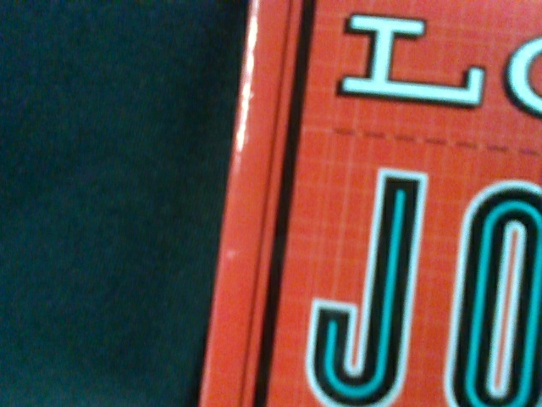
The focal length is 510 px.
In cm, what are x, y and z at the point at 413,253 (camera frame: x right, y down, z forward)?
(1.8, 0.6, 6.7)

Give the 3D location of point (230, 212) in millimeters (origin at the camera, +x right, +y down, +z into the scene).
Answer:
(-6, 1, 69)

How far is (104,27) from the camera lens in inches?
3.09

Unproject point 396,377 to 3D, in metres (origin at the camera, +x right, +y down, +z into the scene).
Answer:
(0.016, 0.022, 0.067)

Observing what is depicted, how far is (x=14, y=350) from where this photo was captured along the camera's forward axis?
7.9cm

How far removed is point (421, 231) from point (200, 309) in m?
0.03

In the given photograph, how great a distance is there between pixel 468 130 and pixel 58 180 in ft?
0.19

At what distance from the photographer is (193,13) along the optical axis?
0.256ft

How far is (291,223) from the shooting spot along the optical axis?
6.8 centimetres

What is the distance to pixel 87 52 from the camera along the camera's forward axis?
0.08 metres

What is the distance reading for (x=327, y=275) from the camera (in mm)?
67

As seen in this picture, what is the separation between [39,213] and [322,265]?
44mm

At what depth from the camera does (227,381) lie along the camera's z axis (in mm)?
68

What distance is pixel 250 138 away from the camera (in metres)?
0.07

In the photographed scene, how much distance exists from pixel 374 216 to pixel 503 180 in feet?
0.06

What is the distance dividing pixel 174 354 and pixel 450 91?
54 millimetres

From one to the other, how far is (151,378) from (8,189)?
0.117ft

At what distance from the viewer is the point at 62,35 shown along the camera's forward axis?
79mm
